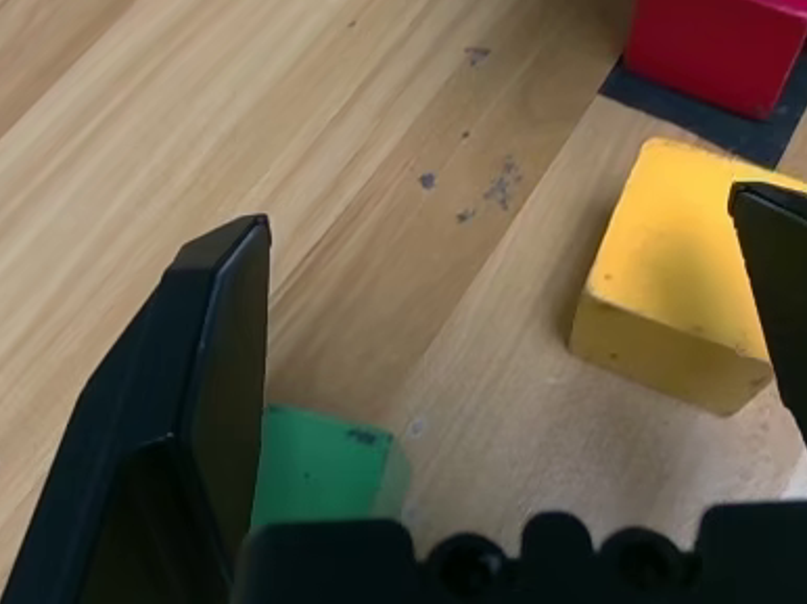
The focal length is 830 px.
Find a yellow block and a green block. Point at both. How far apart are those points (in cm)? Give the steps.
Yellow block: at (667, 316), depth: about 15.1 cm
Green block: at (325, 467), depth: about 14.7 cm
Offset across the image: about 6.8 cm
Depth offset = 15.1 - 14.7 = 0.4 cm
Straight-line distance = sqrt(offset across the image^2 + depth offset^2) = sqrt(6.8^2 + 0.4^2) = 6.8 cm
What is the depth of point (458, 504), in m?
0.175
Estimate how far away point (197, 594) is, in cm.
8.6
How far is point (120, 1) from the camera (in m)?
0.253
